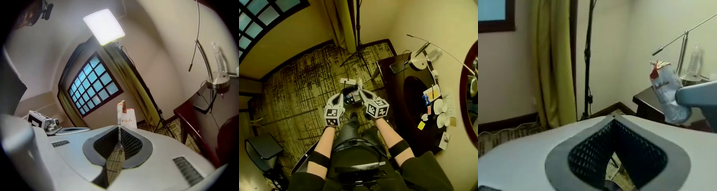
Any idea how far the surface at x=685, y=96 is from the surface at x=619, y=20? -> 104.1cm.
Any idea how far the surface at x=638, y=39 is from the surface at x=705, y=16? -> 59.9cm.
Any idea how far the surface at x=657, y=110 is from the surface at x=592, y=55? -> 73.5cm.
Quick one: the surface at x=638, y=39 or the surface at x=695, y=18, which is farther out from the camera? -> The surface at x=638, y=39.
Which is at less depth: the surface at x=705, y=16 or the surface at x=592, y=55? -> The surface at x=705, y=16.
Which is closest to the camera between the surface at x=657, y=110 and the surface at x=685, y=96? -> The surface at x=685, y=96.
